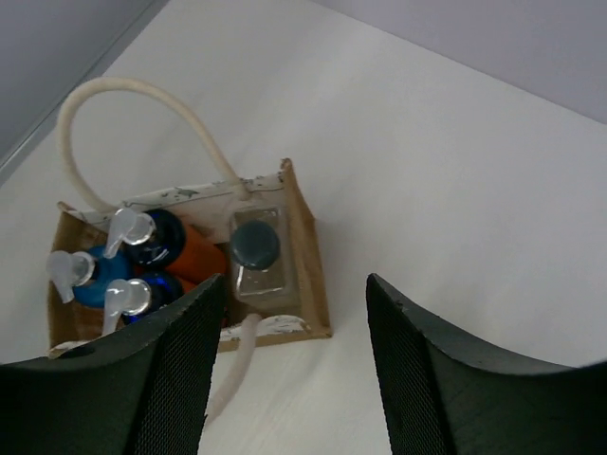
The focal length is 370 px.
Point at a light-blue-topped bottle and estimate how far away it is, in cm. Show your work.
Location: (82, 274)
Edges: (53, 282), (132, 273)
Span in pixels = √((132 − 53)² + (282 − 273)²) = 80 px
Actual span ≈ 6.0 cm
Distance from the camera = focal length × actual span ÷ span in pixels = 370 × 6.0 ÷ 80 = 27.8 cm
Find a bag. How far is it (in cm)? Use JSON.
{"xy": [205, 206], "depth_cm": 35.1}
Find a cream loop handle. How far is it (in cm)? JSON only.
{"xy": [89, 89], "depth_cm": 25.5}
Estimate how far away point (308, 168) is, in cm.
47.9
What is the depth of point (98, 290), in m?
0.307
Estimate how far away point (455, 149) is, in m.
0.460
